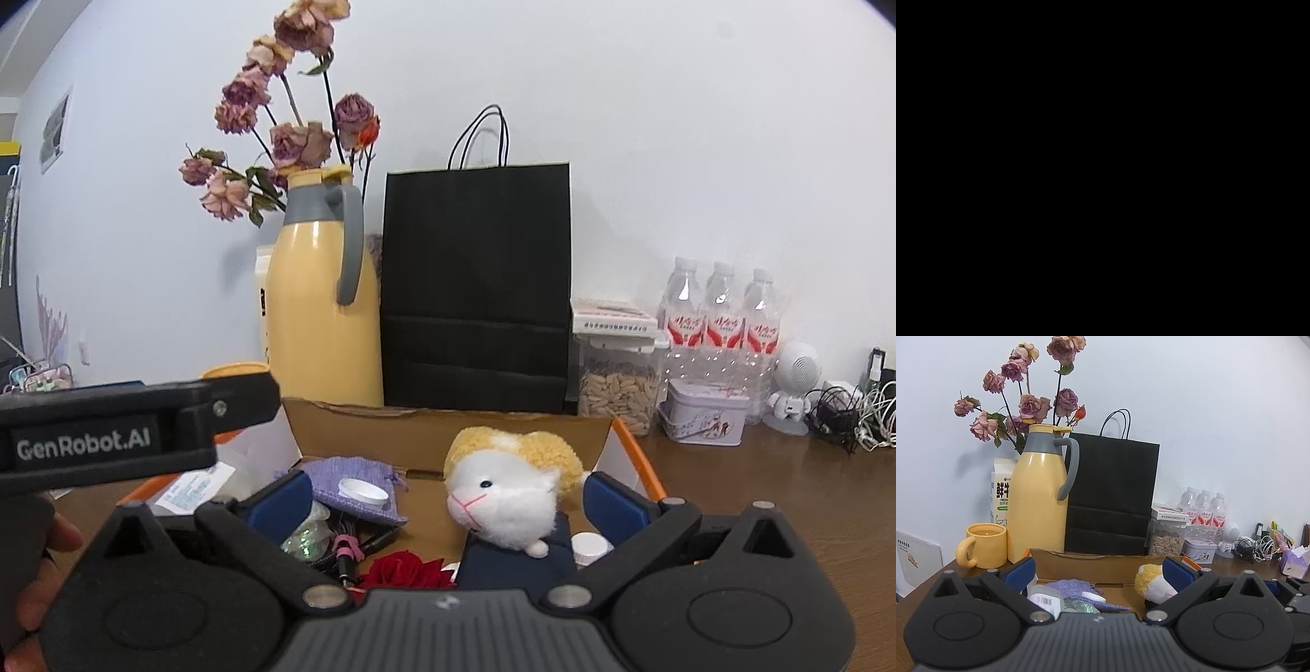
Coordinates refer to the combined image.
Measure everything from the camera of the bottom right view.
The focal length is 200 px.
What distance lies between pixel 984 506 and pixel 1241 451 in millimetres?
1007

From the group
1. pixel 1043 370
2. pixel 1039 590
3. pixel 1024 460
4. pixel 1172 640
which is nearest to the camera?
pixel 1172 640

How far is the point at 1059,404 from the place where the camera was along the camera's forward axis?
42.7 cm

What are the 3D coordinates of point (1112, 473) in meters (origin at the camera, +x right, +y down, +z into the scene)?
(0.025, -0.082, 0.533)

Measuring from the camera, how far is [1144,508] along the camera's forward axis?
537mm

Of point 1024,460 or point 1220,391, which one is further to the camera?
point 1220,391

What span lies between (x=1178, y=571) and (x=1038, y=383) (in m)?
0.710

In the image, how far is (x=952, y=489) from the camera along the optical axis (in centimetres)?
62.0

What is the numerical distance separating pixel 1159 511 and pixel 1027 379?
49.9cm

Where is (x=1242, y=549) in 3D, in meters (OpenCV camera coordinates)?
(0.541, 0.173, 0.623)

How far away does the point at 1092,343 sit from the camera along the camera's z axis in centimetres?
56.0

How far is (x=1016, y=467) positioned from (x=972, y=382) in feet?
1.818

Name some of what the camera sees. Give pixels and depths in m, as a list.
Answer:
- grey handle (1074, 459): 0.375 m
- yellow mug (986, 544): 0.350 m
- white milk carton (999, 491): 0.454 m

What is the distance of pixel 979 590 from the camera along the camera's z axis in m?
0.078

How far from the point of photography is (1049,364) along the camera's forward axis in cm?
56.9

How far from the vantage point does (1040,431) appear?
15.19 inches

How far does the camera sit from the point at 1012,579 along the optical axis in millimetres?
103

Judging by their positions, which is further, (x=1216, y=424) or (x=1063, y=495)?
(x=1216, y=424)
